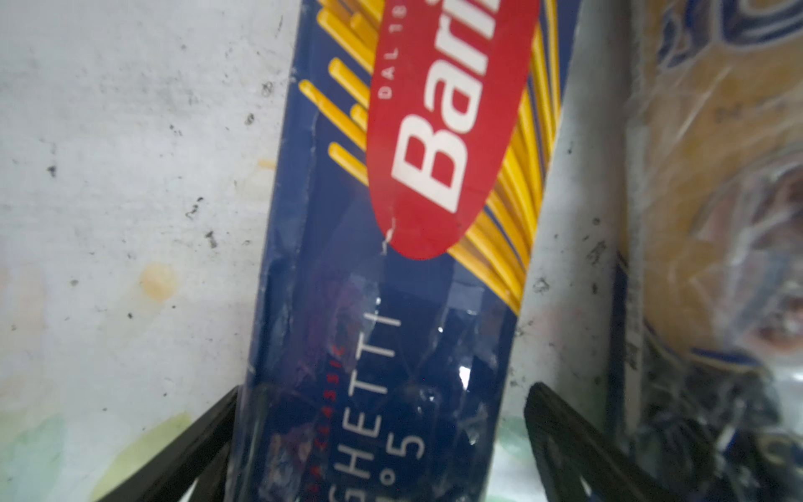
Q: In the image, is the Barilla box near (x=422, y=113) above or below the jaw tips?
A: above
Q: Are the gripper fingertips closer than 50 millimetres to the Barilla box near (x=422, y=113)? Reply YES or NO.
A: NO
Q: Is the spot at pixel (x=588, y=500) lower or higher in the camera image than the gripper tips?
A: lower
